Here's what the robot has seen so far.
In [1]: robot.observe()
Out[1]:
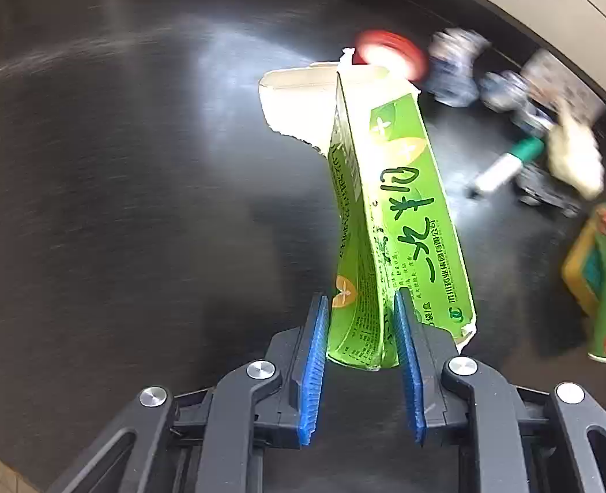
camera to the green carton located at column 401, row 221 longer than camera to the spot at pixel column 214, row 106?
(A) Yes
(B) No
(B)
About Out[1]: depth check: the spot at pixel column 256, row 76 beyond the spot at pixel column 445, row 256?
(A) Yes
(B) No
(A)
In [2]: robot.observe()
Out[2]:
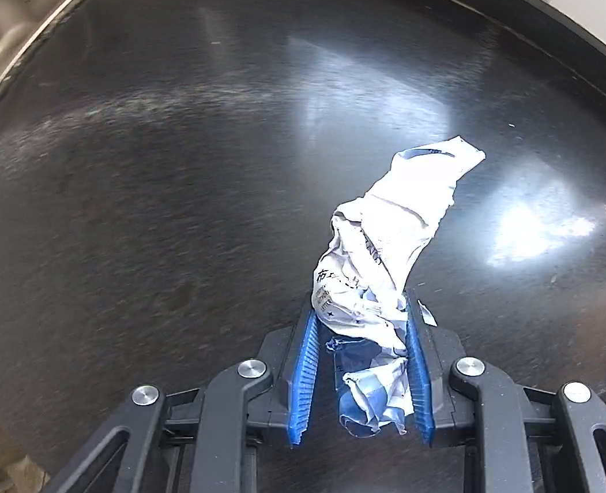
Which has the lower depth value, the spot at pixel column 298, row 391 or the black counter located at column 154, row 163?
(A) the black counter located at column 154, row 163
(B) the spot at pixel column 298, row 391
(B)
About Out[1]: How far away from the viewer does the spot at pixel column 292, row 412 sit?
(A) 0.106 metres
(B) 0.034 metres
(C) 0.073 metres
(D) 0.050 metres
(C)
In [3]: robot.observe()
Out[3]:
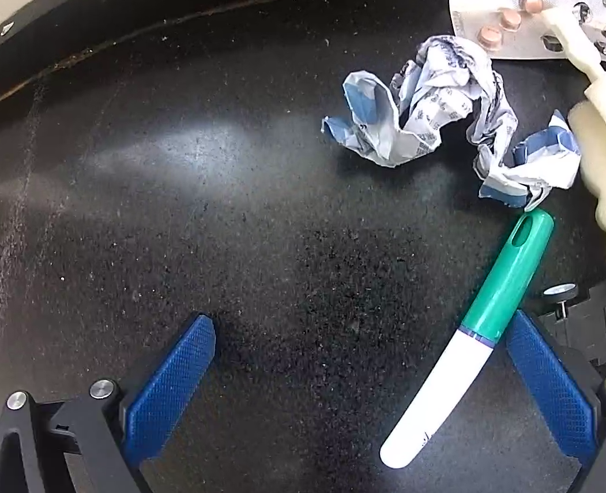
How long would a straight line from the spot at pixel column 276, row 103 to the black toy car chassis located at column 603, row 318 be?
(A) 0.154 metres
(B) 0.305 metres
(A)
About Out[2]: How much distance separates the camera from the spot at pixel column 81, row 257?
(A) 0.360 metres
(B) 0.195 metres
(B)
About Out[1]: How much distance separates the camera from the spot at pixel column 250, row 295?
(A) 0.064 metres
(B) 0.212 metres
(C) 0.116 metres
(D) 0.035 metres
(B)
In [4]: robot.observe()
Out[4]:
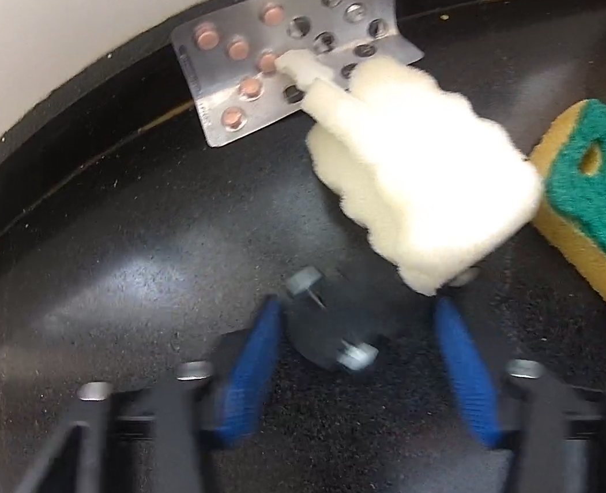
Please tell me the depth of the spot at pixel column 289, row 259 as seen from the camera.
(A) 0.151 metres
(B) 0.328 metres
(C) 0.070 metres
(A)
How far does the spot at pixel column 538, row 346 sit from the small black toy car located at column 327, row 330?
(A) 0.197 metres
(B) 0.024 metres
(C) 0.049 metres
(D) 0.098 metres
(D)
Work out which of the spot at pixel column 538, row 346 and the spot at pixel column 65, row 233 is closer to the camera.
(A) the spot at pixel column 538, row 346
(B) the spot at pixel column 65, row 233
(A)
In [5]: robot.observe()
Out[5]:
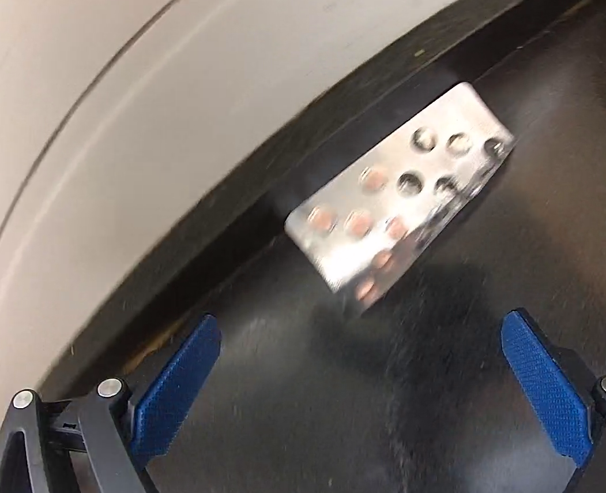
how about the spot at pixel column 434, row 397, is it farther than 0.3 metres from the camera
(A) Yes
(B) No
(B)
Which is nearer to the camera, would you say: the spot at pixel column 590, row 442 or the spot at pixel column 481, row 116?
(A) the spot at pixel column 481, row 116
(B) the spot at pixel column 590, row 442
(B)
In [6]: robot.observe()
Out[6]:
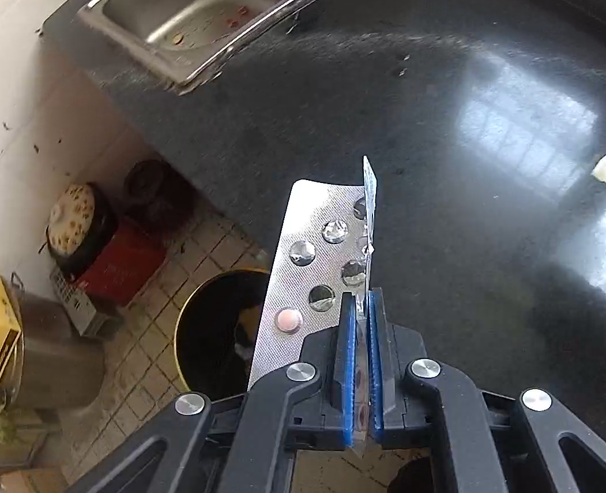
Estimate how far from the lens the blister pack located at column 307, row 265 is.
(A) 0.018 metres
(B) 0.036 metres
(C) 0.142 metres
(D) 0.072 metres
(C)
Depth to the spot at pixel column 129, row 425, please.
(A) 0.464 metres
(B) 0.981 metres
(B)
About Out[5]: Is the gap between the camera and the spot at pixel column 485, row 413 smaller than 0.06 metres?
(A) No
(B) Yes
(A)
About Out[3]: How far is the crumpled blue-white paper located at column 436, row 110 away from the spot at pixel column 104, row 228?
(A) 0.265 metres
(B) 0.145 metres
(B)
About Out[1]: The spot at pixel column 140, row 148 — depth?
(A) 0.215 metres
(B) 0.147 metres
(A)
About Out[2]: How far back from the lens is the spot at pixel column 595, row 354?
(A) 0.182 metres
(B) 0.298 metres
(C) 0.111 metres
(A)
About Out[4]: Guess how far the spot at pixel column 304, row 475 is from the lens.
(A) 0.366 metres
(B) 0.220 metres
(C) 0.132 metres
(C)
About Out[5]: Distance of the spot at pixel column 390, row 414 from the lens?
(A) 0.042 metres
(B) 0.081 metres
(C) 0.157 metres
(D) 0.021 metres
(C)
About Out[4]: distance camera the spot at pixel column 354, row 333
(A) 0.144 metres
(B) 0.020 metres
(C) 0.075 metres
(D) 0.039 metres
(A)
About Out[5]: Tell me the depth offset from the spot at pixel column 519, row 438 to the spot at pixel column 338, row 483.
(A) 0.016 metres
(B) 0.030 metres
(B)
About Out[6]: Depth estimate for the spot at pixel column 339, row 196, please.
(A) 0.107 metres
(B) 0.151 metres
(B)
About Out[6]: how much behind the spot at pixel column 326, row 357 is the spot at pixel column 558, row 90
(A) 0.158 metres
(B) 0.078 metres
(A)
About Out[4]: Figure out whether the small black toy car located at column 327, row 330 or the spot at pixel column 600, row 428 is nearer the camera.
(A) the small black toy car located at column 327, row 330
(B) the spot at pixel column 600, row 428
(B)
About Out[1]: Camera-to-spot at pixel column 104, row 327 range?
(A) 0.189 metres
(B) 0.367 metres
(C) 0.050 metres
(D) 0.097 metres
(A)
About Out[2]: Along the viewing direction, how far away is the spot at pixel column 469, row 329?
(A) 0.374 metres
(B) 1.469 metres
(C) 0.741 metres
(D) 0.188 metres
(D)
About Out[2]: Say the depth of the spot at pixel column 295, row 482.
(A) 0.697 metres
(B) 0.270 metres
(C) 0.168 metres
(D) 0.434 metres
(C)
